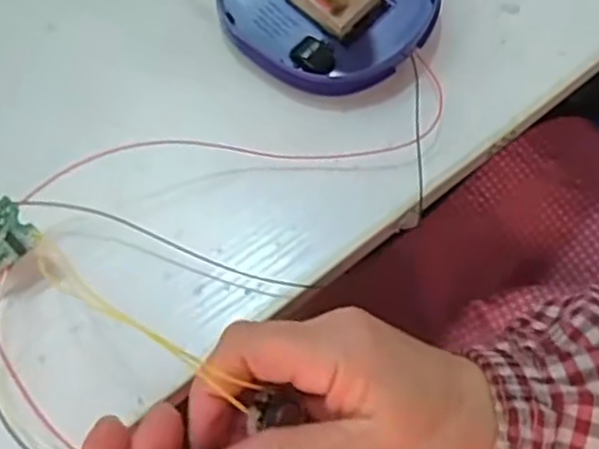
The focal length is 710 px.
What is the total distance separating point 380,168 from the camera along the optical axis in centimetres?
33.0

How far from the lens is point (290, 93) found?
0.350 m

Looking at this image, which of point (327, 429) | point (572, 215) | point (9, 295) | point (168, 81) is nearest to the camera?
point (327, 429)

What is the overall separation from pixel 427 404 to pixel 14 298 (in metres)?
0.177

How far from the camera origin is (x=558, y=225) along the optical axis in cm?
52.2

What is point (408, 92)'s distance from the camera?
343 millimetres

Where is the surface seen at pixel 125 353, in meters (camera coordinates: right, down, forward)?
(-0.073, 0.053, 0.315)

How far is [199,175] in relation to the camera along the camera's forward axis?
33.3 centimetres

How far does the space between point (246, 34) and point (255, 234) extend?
0.100 m

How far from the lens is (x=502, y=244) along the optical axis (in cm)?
54.3

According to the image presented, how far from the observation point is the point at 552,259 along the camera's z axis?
0.519 meters

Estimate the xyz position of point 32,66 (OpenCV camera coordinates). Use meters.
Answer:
(-0.132, -0.079, 0.361)

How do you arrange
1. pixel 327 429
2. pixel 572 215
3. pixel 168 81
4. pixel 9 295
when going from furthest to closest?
1. pixel 572 215
2. pixel 168 81
3. pixel 9 295
4. pixel 327 429

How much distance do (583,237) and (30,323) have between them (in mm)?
377

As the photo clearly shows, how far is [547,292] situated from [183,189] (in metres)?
0.287

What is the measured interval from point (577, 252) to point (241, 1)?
31.1 centimetres

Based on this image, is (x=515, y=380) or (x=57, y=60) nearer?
(x=515, y=380)

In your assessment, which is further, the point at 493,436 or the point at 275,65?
the point at 275,65

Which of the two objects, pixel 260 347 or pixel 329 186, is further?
pixel 329 186

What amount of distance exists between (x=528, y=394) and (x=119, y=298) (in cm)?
17.6

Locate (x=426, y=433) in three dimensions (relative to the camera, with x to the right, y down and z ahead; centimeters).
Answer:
(4.5, 7.3, 25.4)

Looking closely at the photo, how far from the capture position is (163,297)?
1.056 feet

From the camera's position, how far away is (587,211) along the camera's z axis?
511mm
